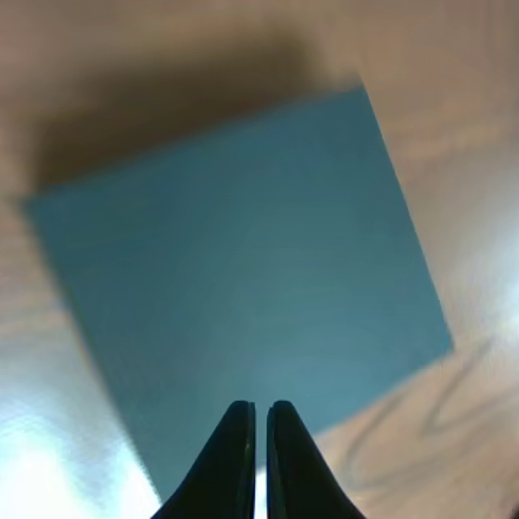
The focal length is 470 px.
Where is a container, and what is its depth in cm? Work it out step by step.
Location: (242, 274)
Opposite edges: (89, 351), (407, 213)
Size in pixels = √((407 - 89)² + (351 - 213)²) = 347 px
Physical size ≈ 20.1 cm
Distance from the camera = focal length × physical size / size in pixels = 470 × 20.1 / 347 = 27.2 cm
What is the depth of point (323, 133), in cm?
26.7
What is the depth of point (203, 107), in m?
0.326
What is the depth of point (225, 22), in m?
0.326
